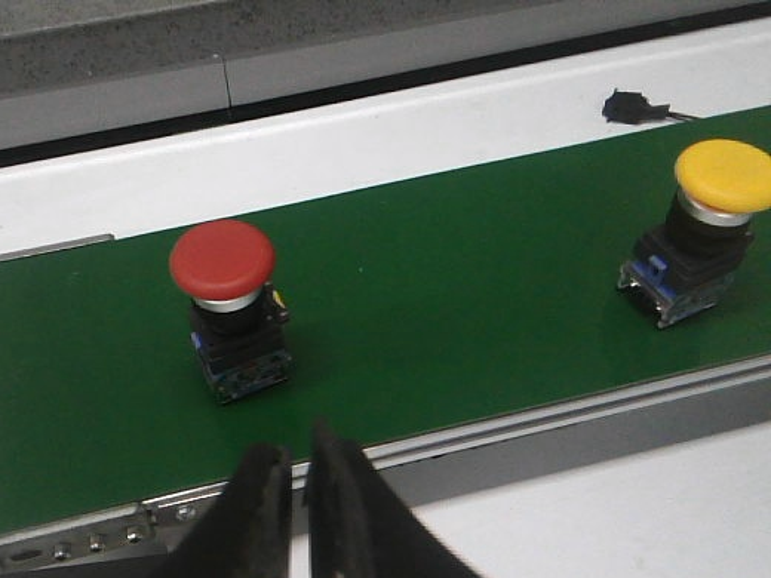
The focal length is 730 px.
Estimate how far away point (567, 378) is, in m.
0.310
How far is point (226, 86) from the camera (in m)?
0.525
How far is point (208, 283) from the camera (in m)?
0.251
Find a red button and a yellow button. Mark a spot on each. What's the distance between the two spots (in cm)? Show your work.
Red button: at (223, 260), depth ≈ 25.7 cm
Yellow button: at (722, 174), depth ≈ 27.4 cm
Difference in the image plane ≈ 18.8 cm
Depth difference = 27.4 - 25.7 = 1.7 cm
Total distance = √(difference in the image plane² + depth difference²) = √(18.8² + 1.7²) = 18.9 cm
